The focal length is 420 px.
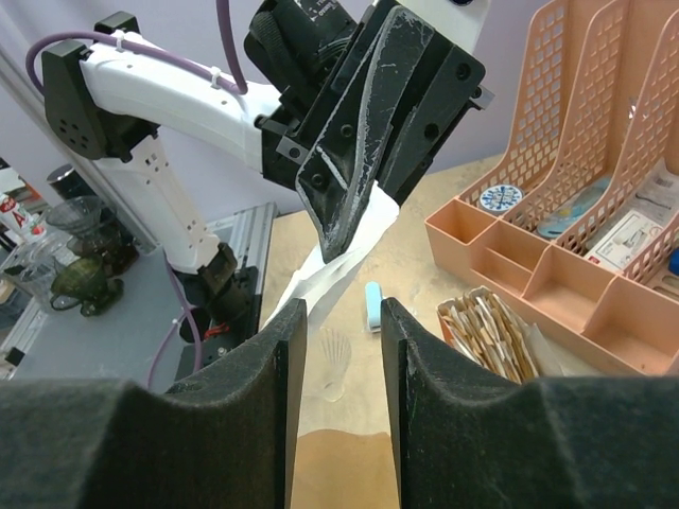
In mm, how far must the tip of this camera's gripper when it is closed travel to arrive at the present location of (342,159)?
98

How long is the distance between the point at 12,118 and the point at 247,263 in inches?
21.28

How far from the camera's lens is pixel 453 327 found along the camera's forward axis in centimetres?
41.7

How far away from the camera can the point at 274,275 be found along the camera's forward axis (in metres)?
0.763

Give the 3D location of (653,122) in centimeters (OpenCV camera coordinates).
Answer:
(38.1, -17.1, 51.1)

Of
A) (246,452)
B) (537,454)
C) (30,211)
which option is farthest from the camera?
(30,211)

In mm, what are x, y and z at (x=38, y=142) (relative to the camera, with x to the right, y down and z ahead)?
(-628, -240, 839)

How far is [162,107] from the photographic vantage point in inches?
14.33

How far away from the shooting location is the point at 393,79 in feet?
0.634

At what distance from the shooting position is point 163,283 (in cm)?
84.1

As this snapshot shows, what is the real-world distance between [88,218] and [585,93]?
89.8 cm

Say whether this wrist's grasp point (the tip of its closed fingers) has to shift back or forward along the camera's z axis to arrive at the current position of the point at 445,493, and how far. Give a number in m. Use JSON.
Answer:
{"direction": "back", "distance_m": 0.085}

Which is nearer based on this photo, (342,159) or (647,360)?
(342,159)

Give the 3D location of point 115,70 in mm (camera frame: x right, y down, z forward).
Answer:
(-199, -163, 353)

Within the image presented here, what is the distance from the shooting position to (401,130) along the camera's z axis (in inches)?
7.81

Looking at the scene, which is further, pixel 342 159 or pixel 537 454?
pixel 342 159

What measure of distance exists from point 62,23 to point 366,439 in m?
0.798

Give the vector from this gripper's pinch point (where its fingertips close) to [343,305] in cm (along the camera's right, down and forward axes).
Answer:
(-0.4, 5.7, 51.0)

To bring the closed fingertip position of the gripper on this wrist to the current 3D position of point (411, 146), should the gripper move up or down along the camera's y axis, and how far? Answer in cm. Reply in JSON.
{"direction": "up", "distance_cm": 6.9}

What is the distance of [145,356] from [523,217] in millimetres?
648

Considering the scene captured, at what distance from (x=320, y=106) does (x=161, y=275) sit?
74.0 cm

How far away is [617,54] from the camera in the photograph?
1.766 ft

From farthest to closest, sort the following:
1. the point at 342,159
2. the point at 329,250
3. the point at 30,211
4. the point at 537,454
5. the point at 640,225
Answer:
the point at 30,211 > the point at 640,225 > the point at 342,159 > the point at 329,250 > the point at 537,454

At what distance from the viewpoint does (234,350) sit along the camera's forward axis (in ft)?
0.312

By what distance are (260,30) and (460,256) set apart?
40.3 centimetres

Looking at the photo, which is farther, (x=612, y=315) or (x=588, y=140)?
(x=588, y=140)

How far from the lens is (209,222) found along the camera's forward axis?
3.139 ft
